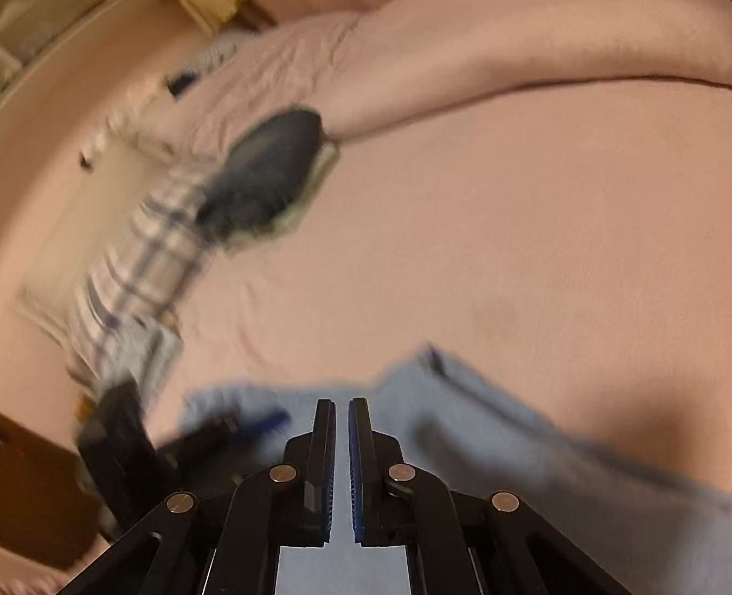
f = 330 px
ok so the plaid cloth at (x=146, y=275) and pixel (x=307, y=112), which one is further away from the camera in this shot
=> plaid cloth at (x=146, y=275)
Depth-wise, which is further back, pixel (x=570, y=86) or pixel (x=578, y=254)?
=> pixel (x=570, y=86)
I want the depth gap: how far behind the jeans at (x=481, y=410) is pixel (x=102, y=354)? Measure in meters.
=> 0.336
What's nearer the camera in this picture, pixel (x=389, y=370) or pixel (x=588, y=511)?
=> pixel (x=588, y=511)
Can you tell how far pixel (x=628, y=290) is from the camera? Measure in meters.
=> 0.145
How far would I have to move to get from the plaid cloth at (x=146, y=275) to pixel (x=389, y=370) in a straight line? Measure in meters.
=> 0.534
